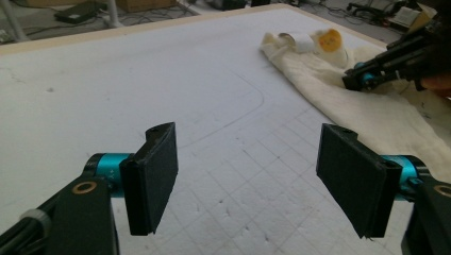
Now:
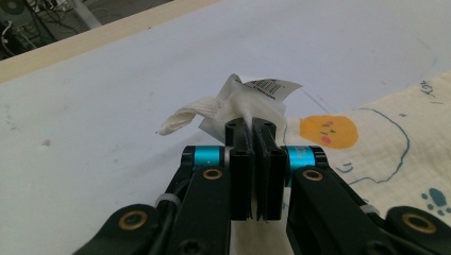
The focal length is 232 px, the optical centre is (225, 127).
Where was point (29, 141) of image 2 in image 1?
[34, 89]
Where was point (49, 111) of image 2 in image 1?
[49, 73]
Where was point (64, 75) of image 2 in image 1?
[58, 55]
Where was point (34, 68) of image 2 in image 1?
[30, 49]
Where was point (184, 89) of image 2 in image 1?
[155, 68]
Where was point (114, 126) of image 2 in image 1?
[104, 84]
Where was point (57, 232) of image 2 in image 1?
[67, 133]
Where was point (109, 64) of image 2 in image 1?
[96, 51]
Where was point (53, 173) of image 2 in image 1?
[58, 106]
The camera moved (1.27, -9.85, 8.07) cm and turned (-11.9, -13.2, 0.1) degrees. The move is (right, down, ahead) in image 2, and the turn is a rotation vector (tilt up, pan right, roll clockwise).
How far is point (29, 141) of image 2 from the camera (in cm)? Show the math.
Same point in image 1: (34, 89)
Lens distortion: small
Without the rotation = (34, 89) rotated by (11.9, 13.2, -0.1) degrees = (103, 47)
Shift in y = 47 − 141 = -94 px
Pixels from centre = 47 − 127 = -80 px
Depth = (focal length × move down − pixels from centre × move ahead) ÷ shift = (232 × (-9.85) − (-80) × 8.07) ÷ (-94) = (-2285.2 − (-645.6)) ÷ (-94) = -1639.6 ÷ (-94) = 17.4 cm
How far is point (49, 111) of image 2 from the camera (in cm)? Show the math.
Same point in image 1: (49, 73)
Lens distortion: small
Without the rotation = (49, 73) rotated by (11.9, 13.2, -0.1) degrees = (113, 30)
Shift in y = 30 − 111 = -81 px
Pixels from centre = 30 − 127 = -97 px
Depth = (focal length × move down − pixels from centre × move ahead) ÷ shift = (232 × (-9.85) − (-97) × 8.07) ÷ (-81) = (-2285.2 − (-782.79)) ÷ (-81) = -1502.41 ÷ (-81) = 18.5 cm
